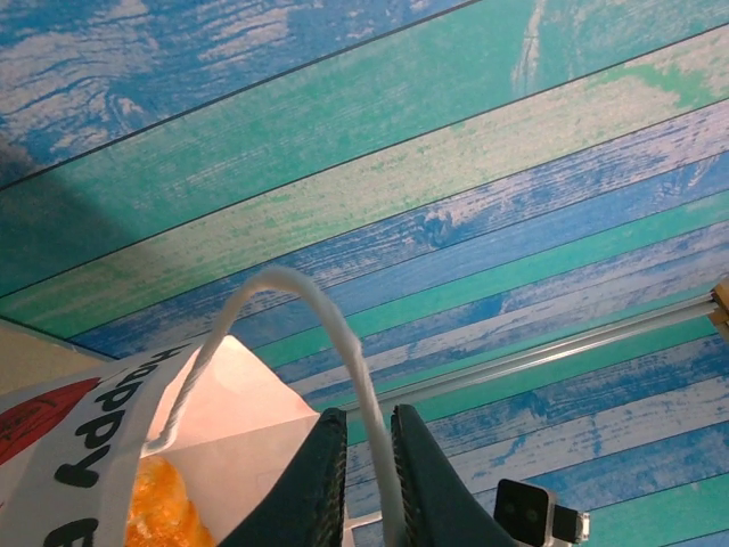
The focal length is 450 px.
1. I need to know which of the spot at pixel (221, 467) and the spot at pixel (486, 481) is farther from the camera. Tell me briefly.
Probably the spot at pixel (486, 481).
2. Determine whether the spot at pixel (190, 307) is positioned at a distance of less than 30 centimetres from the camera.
no
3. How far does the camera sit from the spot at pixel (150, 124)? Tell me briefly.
Approximately 28 centimetres.
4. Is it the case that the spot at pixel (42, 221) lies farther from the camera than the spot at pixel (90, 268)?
no
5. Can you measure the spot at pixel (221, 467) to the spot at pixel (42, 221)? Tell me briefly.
I get 22 centimetres.
